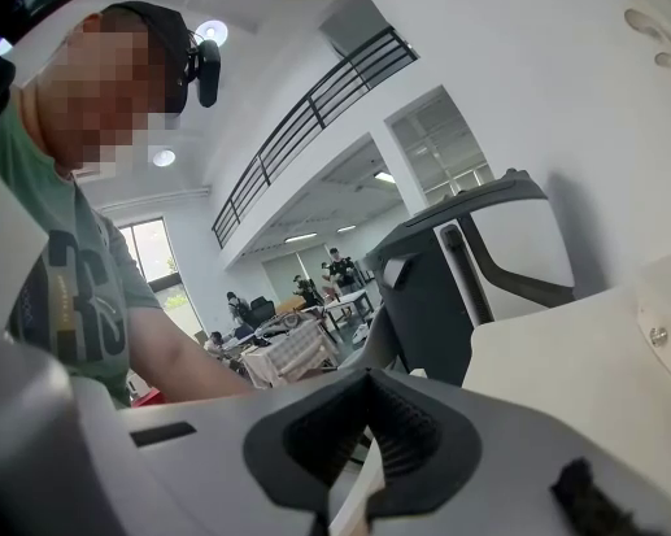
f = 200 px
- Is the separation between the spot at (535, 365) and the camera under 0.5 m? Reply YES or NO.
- YES
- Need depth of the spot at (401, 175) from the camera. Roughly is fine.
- 2.0 m
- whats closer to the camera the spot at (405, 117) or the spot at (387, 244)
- the spot at (387, 244)
